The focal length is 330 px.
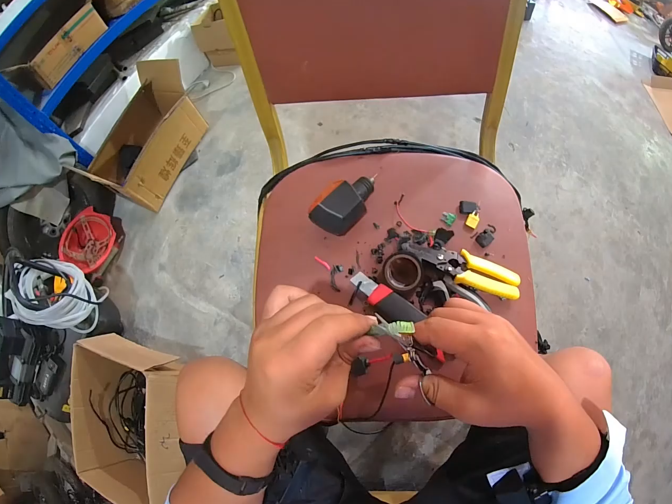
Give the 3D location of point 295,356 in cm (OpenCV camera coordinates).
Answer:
(-2.6, 6.3, 19.1)

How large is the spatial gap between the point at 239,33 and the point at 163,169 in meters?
0.799

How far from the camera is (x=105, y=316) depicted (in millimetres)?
806

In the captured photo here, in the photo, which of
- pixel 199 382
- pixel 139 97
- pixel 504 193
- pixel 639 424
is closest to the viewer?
pixel 199 382

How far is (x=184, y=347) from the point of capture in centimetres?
88.2

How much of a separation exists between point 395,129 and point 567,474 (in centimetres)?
101.9

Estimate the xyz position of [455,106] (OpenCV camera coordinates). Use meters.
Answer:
(0.400, -0.518, 1.000)

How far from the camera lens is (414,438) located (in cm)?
72.0

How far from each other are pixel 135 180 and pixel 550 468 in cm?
118.5

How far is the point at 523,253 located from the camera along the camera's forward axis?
398 millimetres

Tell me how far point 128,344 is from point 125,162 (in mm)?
723

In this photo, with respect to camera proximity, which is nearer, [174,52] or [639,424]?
[639,424]

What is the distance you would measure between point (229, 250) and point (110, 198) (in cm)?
63.2

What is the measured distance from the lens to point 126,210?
1098 millimetres

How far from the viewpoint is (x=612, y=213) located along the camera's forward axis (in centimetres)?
80.8

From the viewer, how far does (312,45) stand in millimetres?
381

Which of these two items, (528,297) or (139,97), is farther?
(139,97)

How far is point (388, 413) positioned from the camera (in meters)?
0.359

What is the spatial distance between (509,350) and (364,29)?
16.69 inches

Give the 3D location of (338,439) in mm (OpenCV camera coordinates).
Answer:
(-5, 486, 748)

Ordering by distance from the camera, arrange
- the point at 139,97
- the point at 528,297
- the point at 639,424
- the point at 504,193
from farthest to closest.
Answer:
the point at 139,97 > the point at 639,424 > the point at 504,193 > the point at 528,297

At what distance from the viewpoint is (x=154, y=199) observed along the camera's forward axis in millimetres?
1005

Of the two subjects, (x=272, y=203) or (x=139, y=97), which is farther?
(x=139, y=97)
